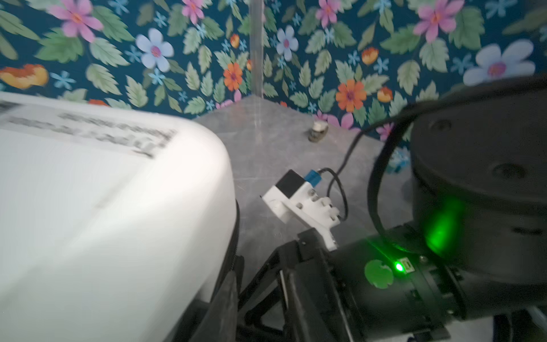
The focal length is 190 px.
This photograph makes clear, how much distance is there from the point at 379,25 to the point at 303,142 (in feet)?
1.02

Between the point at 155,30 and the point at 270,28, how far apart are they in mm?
365

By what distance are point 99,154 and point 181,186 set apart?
0.06 meters

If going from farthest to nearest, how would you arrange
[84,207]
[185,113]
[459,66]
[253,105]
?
[253,105], [185,113], [459,66], [84,207]

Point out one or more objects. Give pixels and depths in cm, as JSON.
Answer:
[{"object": "shell", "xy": [103, 221], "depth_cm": 8.6}]

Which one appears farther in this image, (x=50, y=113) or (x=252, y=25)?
(x=252, y=25)

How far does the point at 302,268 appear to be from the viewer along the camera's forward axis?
14.0 cm

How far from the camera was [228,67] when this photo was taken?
67.1 centimetres

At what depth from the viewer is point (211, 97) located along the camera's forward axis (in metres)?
0.67

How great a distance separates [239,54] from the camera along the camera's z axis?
0.68 m

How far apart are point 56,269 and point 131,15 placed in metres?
0.57

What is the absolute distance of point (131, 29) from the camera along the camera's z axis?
44.9 cm

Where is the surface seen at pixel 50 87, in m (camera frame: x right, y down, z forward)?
(-0.439, -0.166, 0.393)

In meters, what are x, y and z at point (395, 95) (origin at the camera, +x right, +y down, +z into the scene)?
(0.341, -0.184, 0.487)

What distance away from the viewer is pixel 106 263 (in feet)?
0.27

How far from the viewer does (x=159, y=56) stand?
513 mm

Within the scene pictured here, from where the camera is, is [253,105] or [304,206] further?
[253,105]

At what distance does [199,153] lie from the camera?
0.405ft
